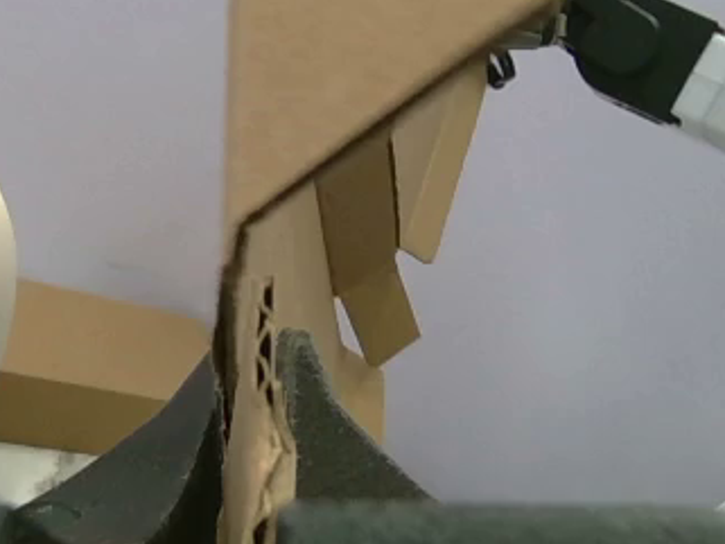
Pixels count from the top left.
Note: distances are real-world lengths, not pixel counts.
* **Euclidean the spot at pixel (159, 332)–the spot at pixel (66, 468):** 18 centimeters.
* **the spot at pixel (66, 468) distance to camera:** 67 centimeters.
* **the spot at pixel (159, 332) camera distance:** 82 centimeters.
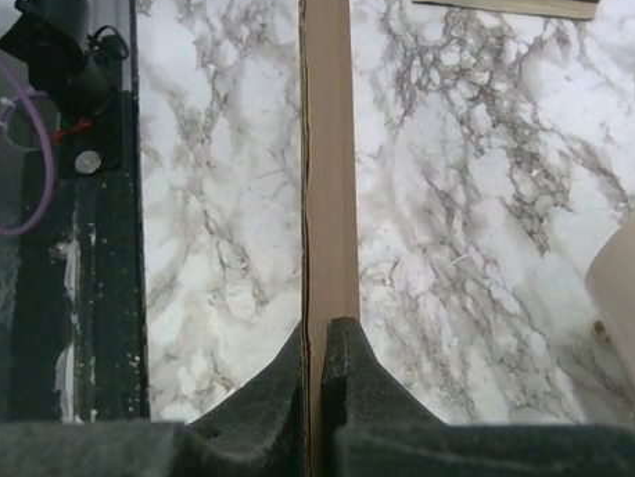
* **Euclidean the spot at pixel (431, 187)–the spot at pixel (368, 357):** 45 centimeters.
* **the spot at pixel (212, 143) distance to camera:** 61 centimeters.
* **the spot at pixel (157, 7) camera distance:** 72 centimeters.
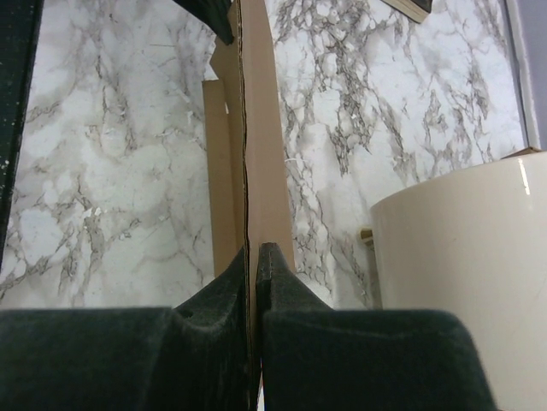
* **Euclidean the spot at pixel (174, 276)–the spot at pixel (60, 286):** 11 centimeters.
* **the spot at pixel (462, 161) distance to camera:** 50 centimeters.
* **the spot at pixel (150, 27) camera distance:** 42 centimeters.
